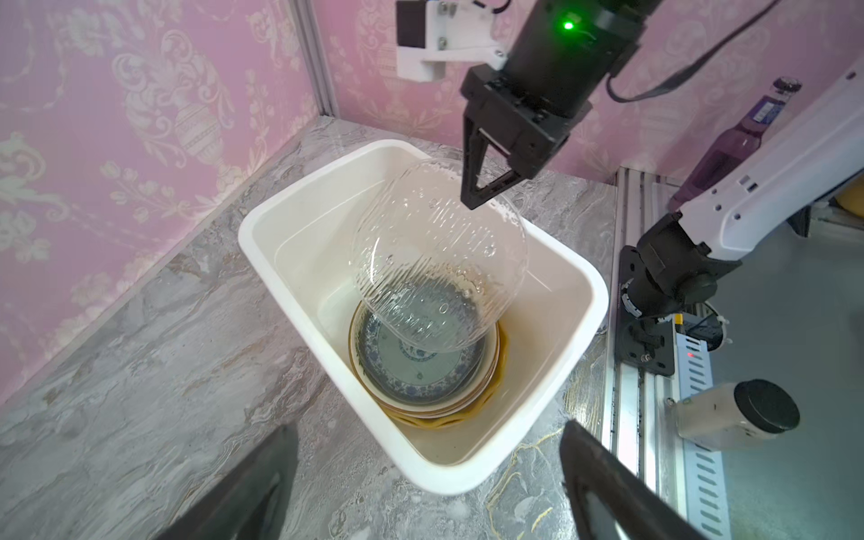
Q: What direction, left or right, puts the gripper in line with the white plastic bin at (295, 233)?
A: left
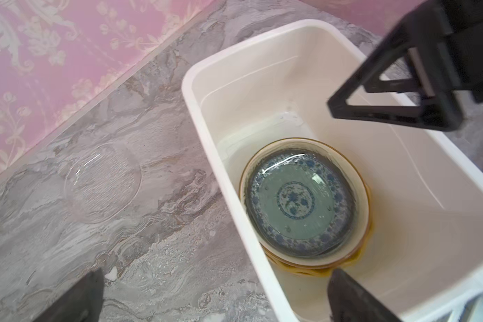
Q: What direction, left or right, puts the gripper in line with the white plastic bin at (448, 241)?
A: right
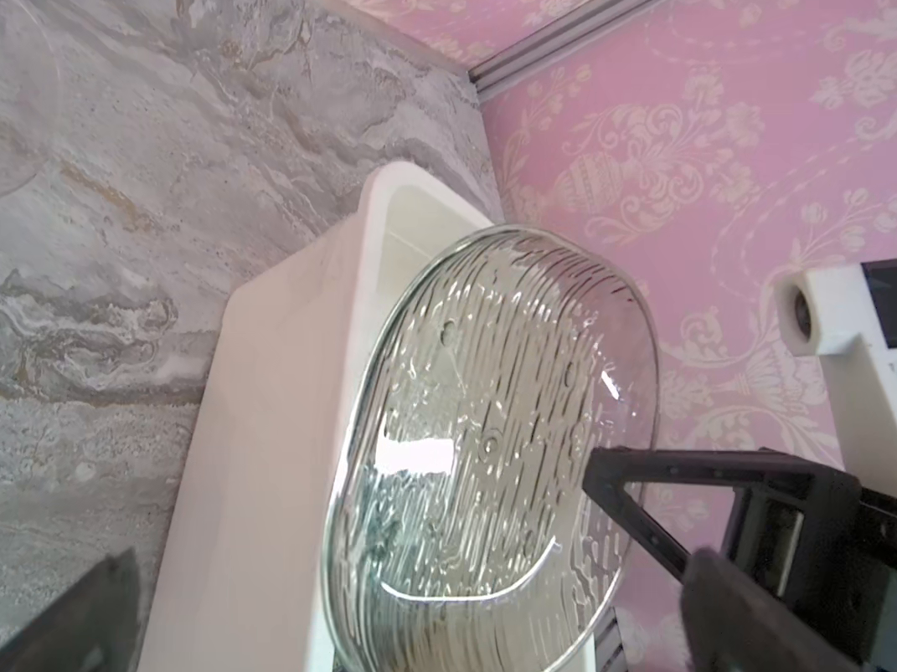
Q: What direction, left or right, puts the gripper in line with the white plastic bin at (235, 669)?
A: left
